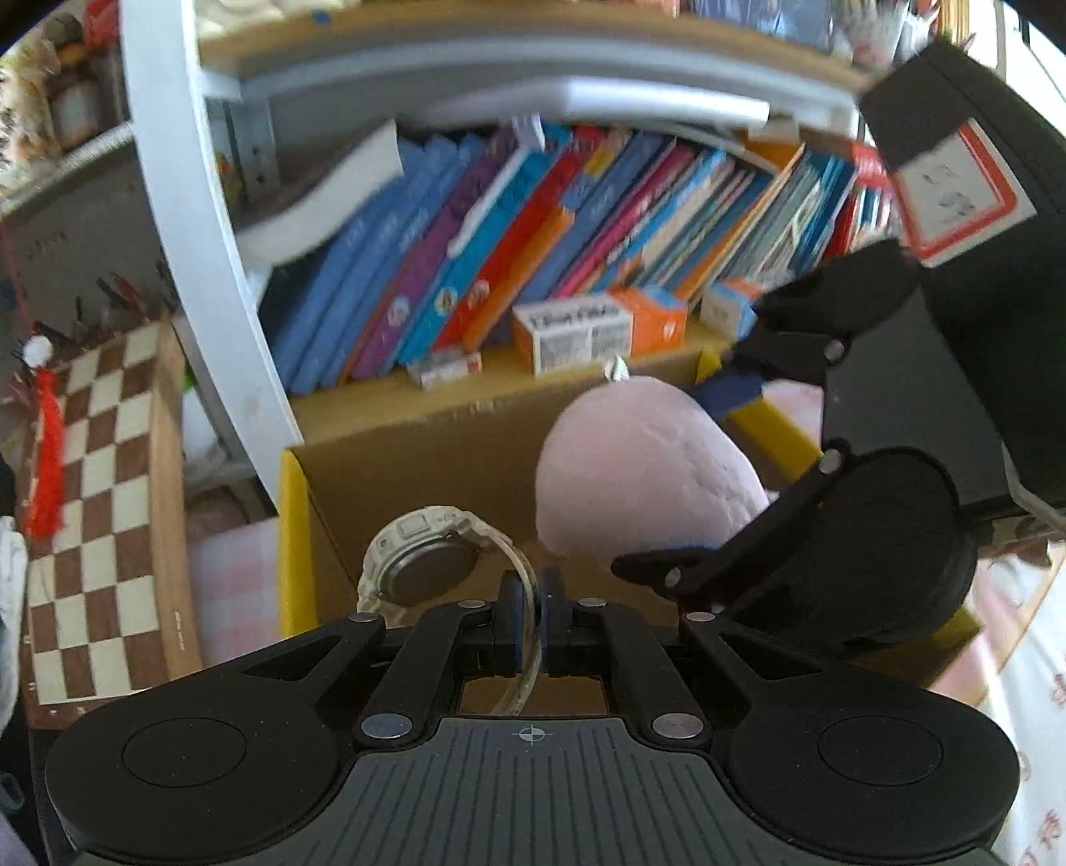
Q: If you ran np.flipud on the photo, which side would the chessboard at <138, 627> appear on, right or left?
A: left
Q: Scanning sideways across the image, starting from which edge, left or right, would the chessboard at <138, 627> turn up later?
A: right
